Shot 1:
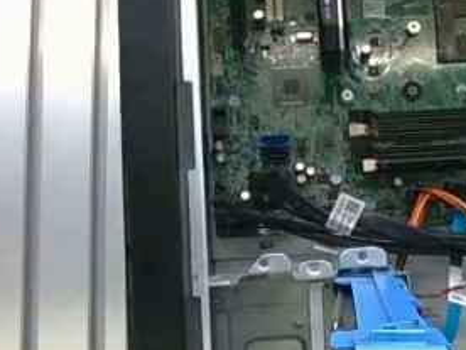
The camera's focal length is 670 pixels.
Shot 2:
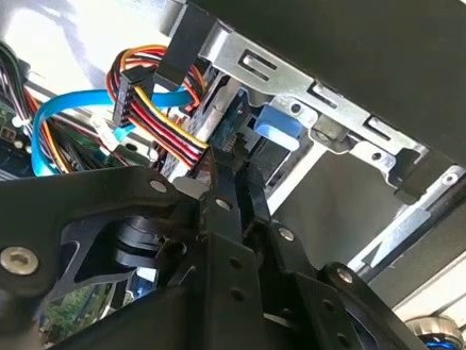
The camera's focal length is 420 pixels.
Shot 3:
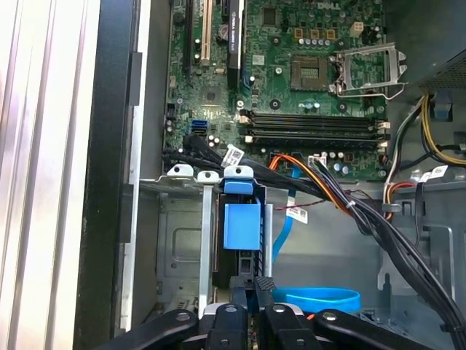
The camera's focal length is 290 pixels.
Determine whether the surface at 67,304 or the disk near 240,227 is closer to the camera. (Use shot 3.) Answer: disk near 240,227
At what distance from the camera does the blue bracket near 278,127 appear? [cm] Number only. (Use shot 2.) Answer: 14.8
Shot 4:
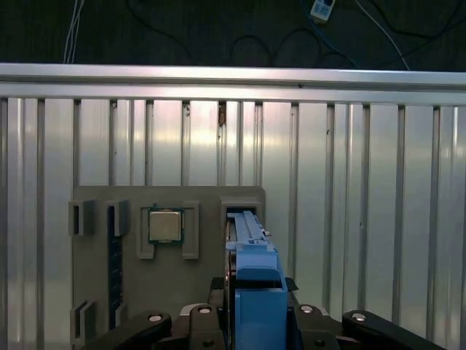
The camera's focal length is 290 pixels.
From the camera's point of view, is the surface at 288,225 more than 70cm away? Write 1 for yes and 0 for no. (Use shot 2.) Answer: 0
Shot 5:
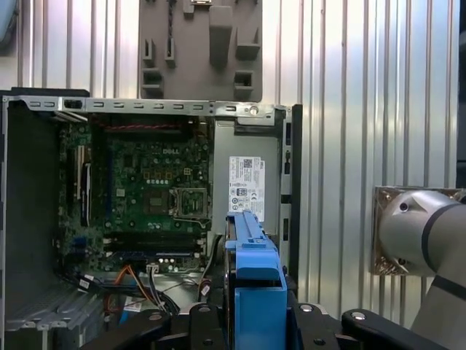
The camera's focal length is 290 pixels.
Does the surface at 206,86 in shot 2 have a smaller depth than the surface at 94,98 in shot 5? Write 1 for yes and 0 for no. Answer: 1
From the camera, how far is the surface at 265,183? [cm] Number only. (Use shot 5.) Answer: 34.7
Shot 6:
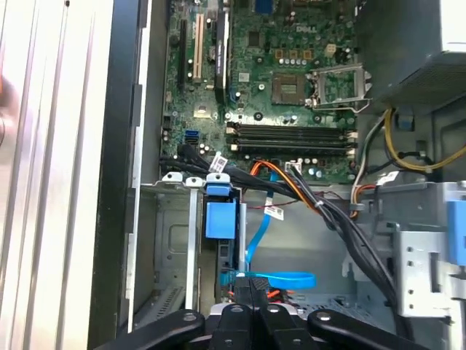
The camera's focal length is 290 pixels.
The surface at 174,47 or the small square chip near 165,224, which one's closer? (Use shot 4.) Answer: small square chip near 165,224
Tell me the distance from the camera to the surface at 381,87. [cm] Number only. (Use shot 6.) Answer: 32.4
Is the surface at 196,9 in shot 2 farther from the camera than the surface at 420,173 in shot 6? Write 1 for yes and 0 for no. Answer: 0
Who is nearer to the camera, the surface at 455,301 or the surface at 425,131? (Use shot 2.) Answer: surface at 425,131
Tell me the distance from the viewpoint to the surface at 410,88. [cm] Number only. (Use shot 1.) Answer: 39.0
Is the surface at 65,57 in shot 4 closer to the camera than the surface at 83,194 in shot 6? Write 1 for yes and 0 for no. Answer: 0
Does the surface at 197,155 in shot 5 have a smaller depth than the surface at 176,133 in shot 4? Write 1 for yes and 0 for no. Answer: 0
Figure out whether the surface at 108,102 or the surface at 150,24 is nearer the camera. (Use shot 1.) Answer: surface at 150,24
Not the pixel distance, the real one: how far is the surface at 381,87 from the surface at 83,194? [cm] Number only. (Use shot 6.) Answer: 38.8
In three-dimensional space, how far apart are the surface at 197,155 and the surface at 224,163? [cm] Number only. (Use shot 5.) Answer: 14.9
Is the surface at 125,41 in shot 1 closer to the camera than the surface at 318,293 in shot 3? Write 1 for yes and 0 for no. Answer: 0
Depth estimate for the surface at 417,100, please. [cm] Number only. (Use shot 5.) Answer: 52.4
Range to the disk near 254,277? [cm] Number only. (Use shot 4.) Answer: 12.0
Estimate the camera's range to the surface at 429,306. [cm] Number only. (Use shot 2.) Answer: 43.5
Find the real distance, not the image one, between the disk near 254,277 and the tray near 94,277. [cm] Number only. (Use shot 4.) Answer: 25.6
